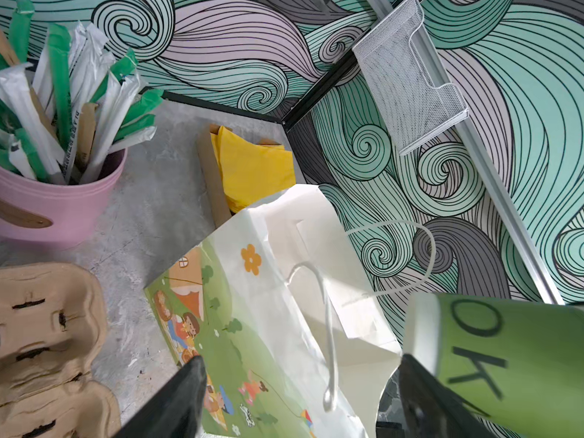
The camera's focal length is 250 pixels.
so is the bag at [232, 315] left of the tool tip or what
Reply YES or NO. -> YES
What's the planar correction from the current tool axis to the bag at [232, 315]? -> left by 67 millimetres, down by 99 millimetres
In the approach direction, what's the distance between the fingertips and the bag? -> 121 millimetres
